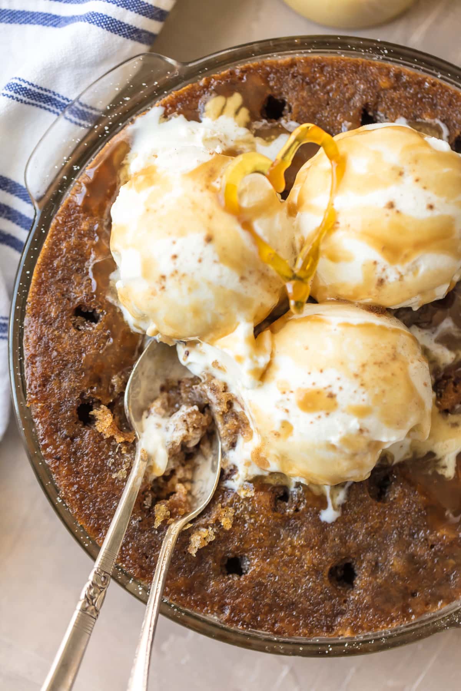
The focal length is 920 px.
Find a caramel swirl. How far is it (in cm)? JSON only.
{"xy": [278, 181], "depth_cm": 32.9}
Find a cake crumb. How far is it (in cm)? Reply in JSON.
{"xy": [110, 425], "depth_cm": 36.7}
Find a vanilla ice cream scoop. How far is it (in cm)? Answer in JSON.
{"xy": [327, 392], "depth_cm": 33.7}
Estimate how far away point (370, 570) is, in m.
0.372
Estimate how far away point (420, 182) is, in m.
0.331
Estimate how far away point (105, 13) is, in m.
0.410
